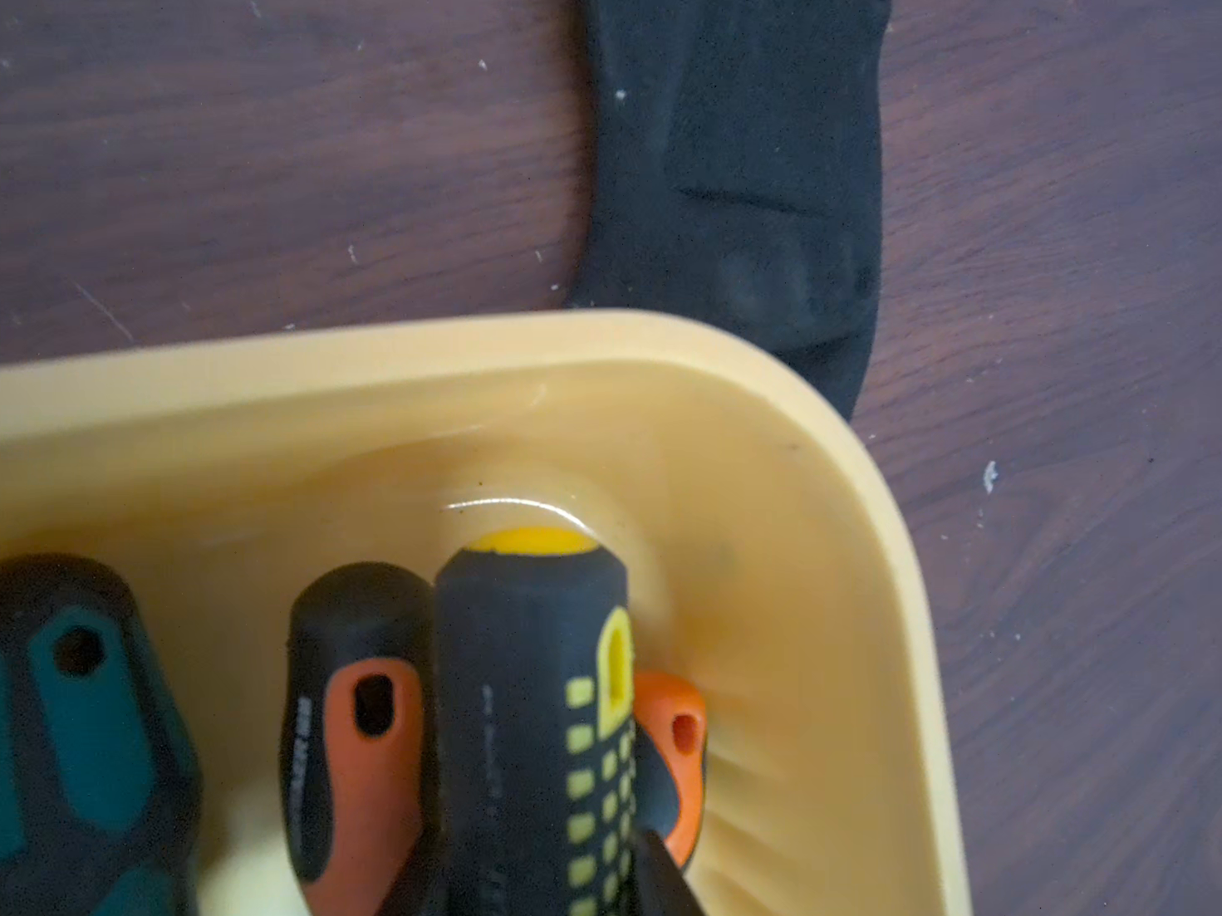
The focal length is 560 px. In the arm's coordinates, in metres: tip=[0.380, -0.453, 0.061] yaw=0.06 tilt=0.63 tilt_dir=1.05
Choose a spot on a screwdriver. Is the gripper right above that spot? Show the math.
Screwdriver: pixel (64, 777)
Spot straight below the gripper: (535, 835)
Gap right in the image ≈ -0.067 m
Gap up in the image ≈ 0.017 m
Image right, in the arm's axes = (cos(yaw), sin(yaw)) = (cos(0.06), sin(0.06)) = (0.998, 0.060)
Image up, in the arm's axes = (-sin(yaw), cos(yaw)) = (-0.060, 0.998)
Move = gap right × image right + gap up × image up = -0.067 × (0.998, 0.060) + 0.017 × (-0.060, 0.998) = (-0.068, 0.013) m
New position = tip + move = (0.380, -0.453) + (-0.068, 0.013) = (0.312, -0.440) m
Length of the move = √((-0.068)² + 0.013²) = 0.069 m
Lined up (within 0.02 m)? 0.069 ≥ 0.02, so no
